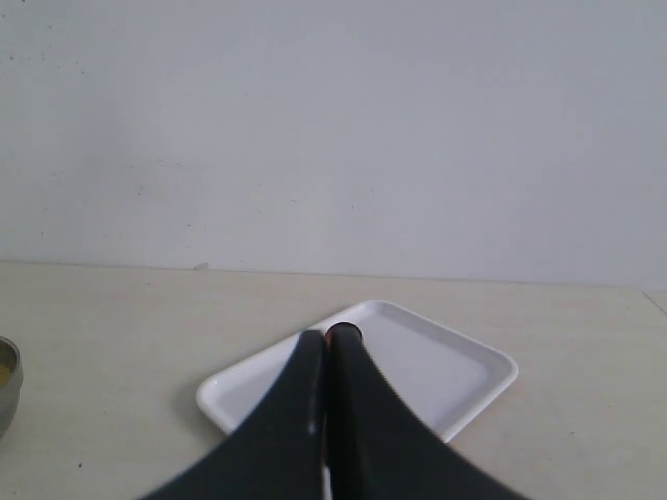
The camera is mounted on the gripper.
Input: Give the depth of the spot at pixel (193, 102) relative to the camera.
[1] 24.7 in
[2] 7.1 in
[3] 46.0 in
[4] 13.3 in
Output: [1] 24.7 in
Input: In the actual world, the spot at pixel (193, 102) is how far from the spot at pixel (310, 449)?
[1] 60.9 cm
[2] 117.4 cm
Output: [1] 60.9 cm
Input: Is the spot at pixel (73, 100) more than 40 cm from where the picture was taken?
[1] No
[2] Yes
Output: [2] Yes
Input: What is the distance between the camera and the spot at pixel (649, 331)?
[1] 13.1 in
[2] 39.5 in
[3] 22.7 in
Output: [3] 22.7 in
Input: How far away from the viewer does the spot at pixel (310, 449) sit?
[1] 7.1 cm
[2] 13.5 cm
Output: [1] 7.1 cm
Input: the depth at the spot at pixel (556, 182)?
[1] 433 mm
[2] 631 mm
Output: [2] 631 mm
